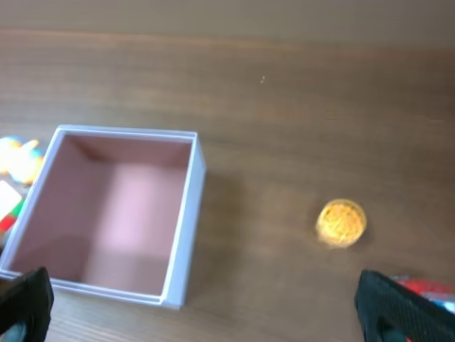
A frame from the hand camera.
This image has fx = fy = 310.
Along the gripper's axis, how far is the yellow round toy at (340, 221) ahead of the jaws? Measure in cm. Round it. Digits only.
24

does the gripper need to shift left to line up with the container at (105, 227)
Yep.

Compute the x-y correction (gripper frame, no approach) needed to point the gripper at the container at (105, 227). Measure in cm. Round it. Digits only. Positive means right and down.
-14, 18

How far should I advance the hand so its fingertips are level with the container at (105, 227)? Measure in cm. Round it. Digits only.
28

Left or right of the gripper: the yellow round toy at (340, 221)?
right

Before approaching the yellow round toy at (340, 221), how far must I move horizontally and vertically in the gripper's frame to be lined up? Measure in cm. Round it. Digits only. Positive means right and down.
16, 14

